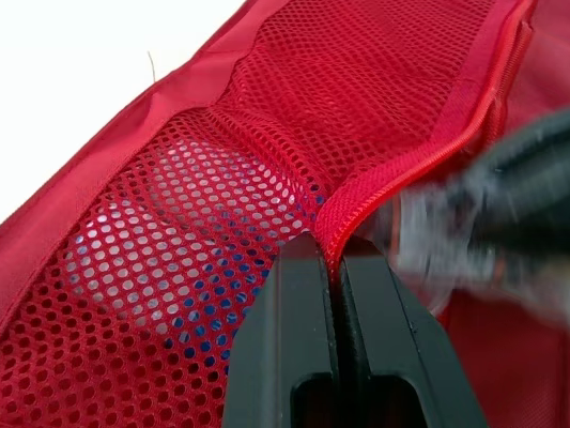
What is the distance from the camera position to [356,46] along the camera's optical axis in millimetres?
182

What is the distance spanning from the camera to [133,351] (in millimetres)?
98

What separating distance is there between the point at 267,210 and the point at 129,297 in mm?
44

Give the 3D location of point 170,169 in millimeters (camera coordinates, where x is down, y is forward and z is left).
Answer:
(-14, 132, 36)

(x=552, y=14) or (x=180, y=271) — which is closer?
(x=180, y=271)

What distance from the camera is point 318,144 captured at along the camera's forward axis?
139 millimetres

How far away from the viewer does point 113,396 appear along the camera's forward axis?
91 millimetres

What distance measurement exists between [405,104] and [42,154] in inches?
6.13

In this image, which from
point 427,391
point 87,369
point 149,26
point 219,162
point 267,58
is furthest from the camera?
point 149,26

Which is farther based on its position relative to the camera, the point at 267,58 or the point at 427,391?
the point at 267,58

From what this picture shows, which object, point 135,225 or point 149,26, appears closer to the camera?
point 135,225

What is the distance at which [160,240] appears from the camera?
11.6cm

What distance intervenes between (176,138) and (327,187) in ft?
0.18

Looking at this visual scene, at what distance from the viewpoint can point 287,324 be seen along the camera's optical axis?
64 millimetres

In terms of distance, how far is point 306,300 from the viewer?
0.07 meters

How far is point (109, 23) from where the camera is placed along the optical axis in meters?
0.26

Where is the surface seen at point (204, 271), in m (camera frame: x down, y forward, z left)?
(0.015, 0.111, 0.021)

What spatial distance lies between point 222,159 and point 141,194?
2.8 centimetres

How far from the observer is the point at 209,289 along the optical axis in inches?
4.25

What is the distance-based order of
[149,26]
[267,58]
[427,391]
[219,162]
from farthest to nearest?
[149,26] → [267,58] → [219,162] → [427,391]

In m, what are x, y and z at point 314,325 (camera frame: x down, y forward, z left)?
(0.017, 0.064, -0.005)

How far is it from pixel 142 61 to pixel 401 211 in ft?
0.59

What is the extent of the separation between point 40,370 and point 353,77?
140 mm
